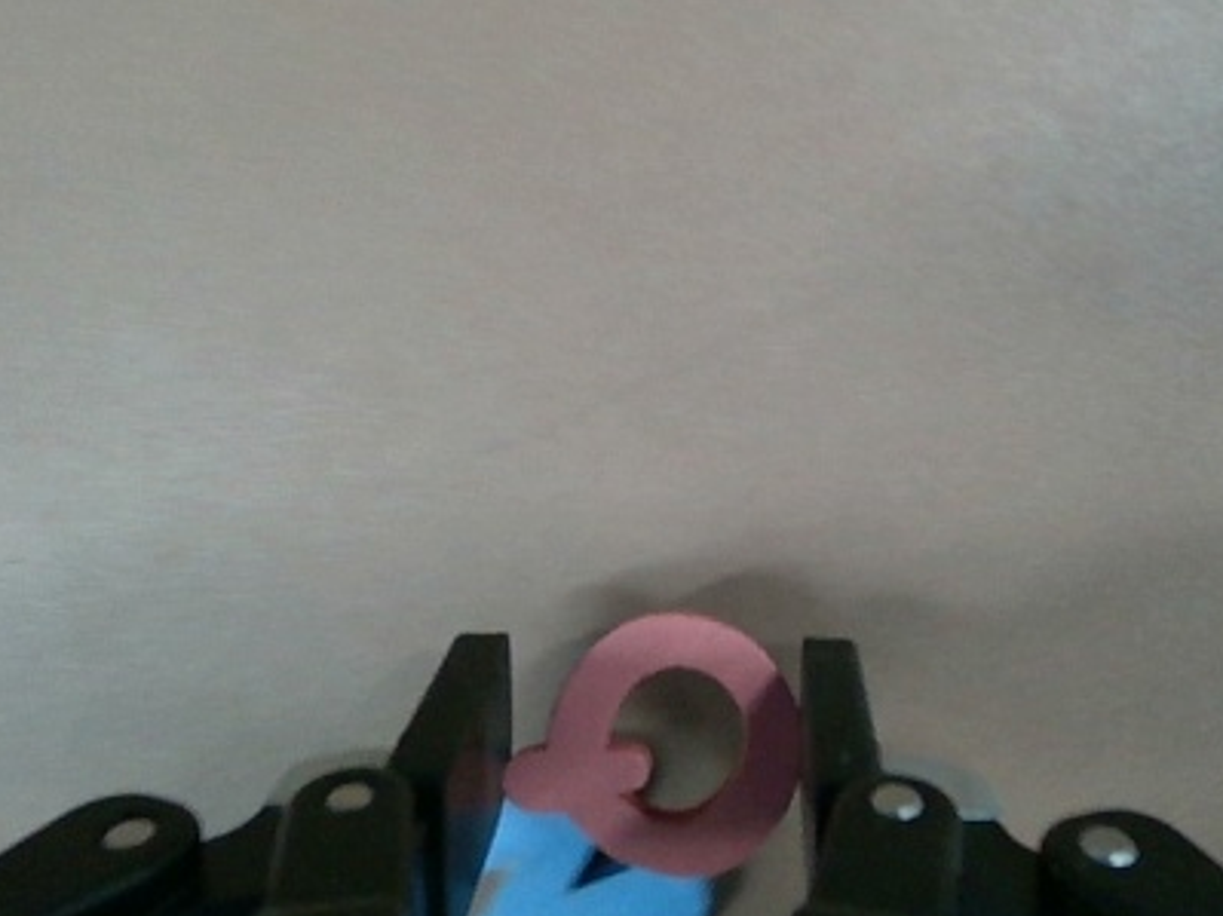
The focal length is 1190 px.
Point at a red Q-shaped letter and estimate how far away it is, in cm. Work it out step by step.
Position in the image: (590, 776)
Opposite edges: (611, 852), (736, 631)
Apparent size = √((736 - 611)² + (852 - 631)²) = 254 px
Physical size ≈ 3.1 cm
Distance from the camera = focal length · physical size / apparent size = 1190 · 3.1 / 254 = 14.5 cm
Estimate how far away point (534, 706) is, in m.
0.175
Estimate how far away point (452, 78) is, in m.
0.181
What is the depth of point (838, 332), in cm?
17.5
